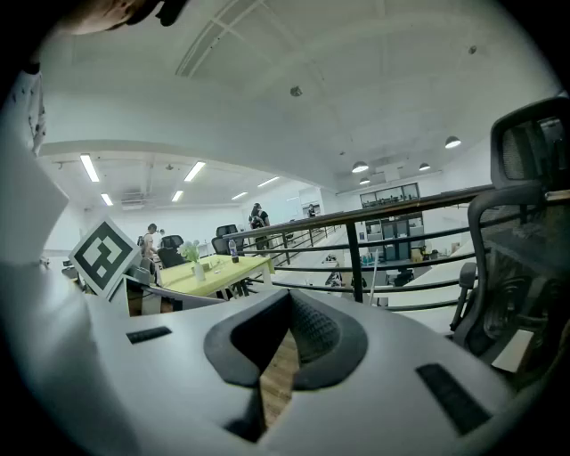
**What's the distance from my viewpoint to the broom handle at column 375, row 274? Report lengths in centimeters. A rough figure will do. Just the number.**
80

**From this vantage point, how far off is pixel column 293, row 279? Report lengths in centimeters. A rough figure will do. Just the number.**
253

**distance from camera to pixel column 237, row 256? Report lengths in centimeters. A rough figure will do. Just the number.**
120

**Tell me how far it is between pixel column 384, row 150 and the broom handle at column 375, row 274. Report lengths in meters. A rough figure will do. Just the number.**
5.38

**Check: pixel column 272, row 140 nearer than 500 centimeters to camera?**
Yes

